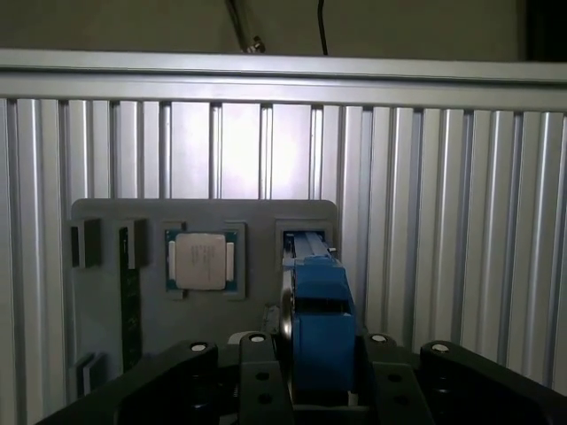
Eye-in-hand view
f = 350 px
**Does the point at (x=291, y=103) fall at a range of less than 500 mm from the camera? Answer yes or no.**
Yes.

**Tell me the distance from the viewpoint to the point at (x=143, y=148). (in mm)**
274 mm.

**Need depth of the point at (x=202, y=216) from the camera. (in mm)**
268 mm.

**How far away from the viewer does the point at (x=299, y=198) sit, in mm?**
276 mm.

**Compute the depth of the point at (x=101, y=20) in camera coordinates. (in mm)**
1030 mm.

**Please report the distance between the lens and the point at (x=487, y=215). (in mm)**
280 mm.

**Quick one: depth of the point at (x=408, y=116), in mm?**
273 mm.

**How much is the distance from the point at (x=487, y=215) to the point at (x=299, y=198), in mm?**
153 mm.

